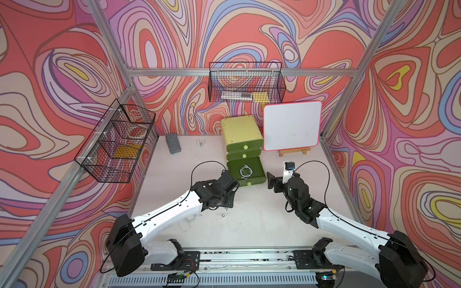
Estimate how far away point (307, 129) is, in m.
1.046
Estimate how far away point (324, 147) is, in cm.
118.3
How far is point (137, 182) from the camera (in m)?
1.033
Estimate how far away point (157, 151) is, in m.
1.159
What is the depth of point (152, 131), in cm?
119.9
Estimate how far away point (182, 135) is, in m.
1.261
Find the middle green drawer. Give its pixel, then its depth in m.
(238, 155), 0.962 m
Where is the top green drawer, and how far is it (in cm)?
(248, 145), 90.6 cm
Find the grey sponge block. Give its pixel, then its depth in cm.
(174, 146), 113.3 cm
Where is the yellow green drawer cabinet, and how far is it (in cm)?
(244, 130), 94.3 cm
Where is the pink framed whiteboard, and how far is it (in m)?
(290, 125), 1.031 m
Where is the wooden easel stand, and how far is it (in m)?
(304, 150), 1.078 m
